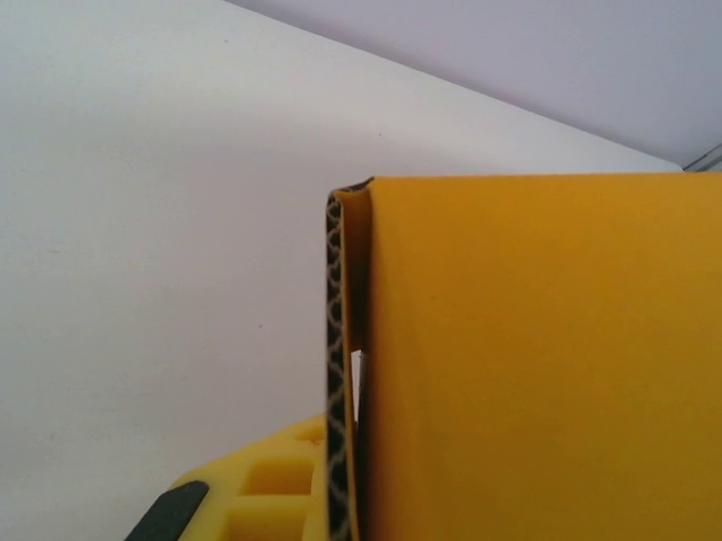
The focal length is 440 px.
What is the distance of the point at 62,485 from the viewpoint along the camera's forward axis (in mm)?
158

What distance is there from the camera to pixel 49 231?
0.200 metres

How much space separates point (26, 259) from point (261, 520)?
0.611 feet

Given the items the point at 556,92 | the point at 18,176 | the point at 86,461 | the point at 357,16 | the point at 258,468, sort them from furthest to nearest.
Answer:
the point at 556,92, the point at 357,16, the point at 18,176, the point at 86,461, the point at 258,468

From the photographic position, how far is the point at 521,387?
0.064 metres

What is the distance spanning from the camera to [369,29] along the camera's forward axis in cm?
38.0

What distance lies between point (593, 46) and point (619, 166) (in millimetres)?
171

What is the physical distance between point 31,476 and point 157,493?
4.3 centimetres

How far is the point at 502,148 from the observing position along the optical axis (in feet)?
1.406

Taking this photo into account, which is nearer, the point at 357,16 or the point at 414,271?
the point at 414,271

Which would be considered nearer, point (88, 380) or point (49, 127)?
point (88, 380)

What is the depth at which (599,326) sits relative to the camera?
2.72 inches

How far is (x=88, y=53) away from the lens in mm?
261

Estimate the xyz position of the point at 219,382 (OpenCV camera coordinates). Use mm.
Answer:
(-63, 51, 200)

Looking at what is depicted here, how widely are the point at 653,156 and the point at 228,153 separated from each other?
0.603 meters

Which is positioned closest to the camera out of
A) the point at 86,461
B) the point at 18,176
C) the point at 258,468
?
the point at 258,468

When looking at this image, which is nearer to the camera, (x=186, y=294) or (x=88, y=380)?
(x=88, y=380)

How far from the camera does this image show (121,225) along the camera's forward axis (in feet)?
0.711

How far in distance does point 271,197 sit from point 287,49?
15.8 cm

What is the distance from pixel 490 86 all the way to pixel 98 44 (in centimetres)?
35.6

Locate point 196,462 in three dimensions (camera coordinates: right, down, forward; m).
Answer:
(-0.066, 0.079, 0.180)

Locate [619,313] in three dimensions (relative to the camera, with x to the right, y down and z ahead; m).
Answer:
(0.042, 0.007, 0.070)

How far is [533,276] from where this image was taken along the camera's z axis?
0.076 meters
